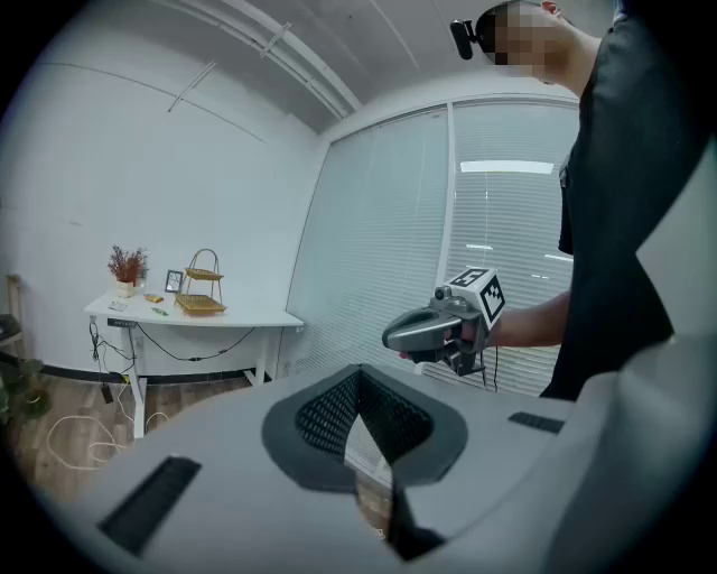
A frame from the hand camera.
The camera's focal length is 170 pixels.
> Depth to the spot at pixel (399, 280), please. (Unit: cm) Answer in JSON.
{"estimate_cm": 82.2}
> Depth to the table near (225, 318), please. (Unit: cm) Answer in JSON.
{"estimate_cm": 76.2}
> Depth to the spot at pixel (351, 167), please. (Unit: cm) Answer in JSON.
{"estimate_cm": 114.8}
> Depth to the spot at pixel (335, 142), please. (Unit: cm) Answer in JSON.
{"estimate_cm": 132.9}
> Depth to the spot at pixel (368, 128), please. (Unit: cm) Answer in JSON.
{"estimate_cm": 112.8}
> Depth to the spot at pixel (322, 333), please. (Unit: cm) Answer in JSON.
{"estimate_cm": 106.4}
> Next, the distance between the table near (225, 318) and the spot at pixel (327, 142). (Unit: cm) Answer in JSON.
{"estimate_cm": 174.5}
